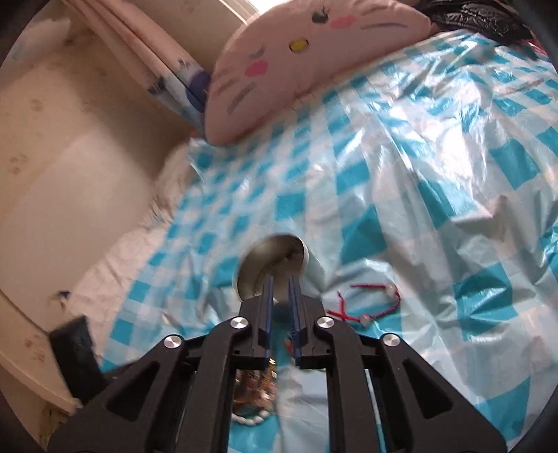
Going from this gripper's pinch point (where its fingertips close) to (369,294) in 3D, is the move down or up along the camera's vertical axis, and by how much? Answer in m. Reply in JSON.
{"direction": "down", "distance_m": 0.029}

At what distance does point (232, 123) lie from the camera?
82.3cm

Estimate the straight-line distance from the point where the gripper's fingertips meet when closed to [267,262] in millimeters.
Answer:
161

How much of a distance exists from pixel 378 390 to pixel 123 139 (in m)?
1.272

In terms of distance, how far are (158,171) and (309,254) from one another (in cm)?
107.3

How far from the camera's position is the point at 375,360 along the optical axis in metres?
0.062

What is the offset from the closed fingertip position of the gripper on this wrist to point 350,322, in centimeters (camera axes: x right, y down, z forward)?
(6.8, 5.4, 5.2)

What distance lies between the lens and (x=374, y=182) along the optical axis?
246 millimetres

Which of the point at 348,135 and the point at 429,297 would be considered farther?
the point at 348,135

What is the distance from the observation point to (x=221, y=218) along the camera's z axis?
1.651 feet

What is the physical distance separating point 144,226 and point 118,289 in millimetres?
410

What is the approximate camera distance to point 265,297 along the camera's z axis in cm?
10.1

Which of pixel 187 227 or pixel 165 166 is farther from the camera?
pixel 165 166

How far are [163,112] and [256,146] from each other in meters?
0.852

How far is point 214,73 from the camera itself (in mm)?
748

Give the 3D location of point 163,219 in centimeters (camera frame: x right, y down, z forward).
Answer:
(-41.1, -2.6, 70.3)

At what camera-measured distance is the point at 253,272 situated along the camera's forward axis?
0.280 meters

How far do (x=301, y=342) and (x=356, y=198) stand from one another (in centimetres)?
22.5

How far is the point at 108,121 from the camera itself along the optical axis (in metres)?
0.779

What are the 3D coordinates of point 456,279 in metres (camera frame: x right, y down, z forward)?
(0.152, 0.044, 0.131)

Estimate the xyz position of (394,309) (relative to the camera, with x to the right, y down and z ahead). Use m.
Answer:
(0.105, 0.074, 0.161)

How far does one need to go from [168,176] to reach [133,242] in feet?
1.174

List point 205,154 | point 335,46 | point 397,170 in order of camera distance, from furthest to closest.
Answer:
point 205,154
point 335,46
point 397,170

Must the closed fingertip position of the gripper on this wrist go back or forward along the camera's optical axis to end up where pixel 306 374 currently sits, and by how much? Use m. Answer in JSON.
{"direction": "forward", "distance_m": 0.034}

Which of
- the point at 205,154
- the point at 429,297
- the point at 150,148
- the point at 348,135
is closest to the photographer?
the point at 429,297

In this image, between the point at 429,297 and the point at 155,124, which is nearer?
the point at 429,297

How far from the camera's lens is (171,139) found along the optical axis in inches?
44.36
